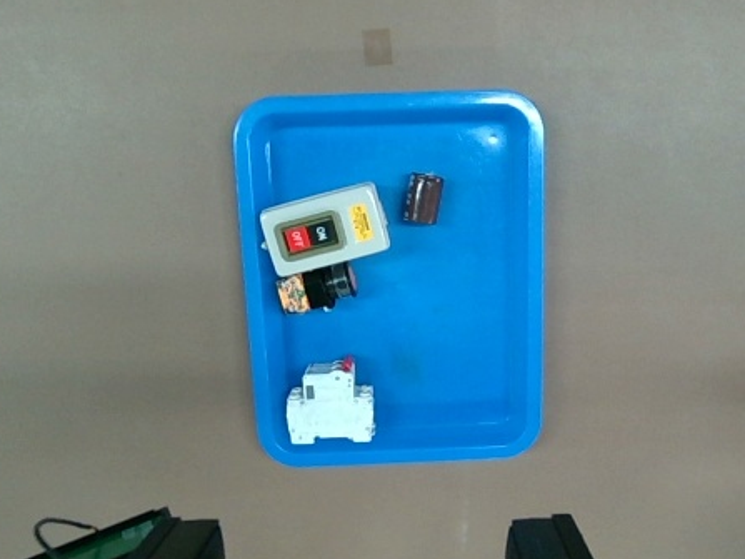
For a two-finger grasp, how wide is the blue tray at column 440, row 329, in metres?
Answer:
0.262
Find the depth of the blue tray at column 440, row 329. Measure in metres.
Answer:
0.613
